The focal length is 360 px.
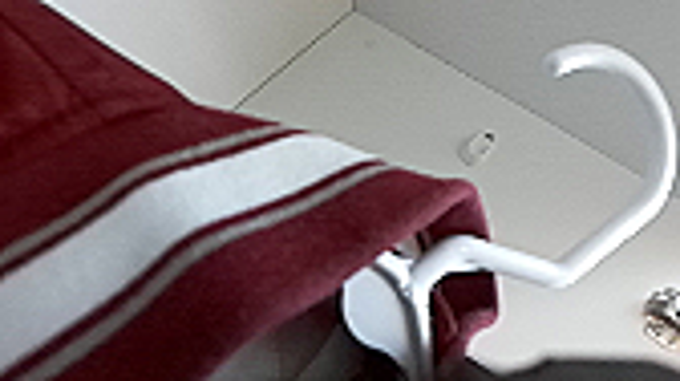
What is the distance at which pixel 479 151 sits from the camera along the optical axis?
0.412 metres

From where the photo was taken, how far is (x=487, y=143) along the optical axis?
41.5 cm

